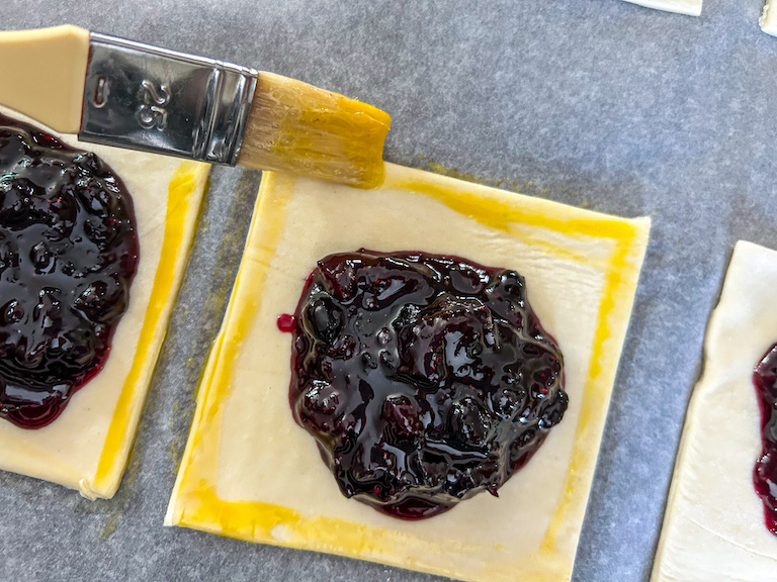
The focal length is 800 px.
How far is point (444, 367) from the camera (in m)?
0.193
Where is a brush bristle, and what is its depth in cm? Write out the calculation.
Position in the image: (313, 133)
Edge pixels: (250, 115), (381, 154)
Span in pixels = √((381 − 250)² + (154 − 115)²) = 137 px
Actual span ≈ 3.6 cm
Distance = focal length × actual span ÷ span in pixels = 800 × 3.6 ÷ 137 = 21.0 cm
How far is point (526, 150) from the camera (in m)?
0.245
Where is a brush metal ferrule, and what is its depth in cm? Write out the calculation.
Position in the image: (165, 101)
Edge pixels: (86, 83), (246, 119)
Span in pixels = √((246 − 86)² + (119 − 83)²) = 164 px
Actual span ≈ 4.0 cm
Distance = focal length × actual span ÷ span in pixels = 800 × 4.0 ÷ 164 = 19.5 cm
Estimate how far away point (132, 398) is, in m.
0.230
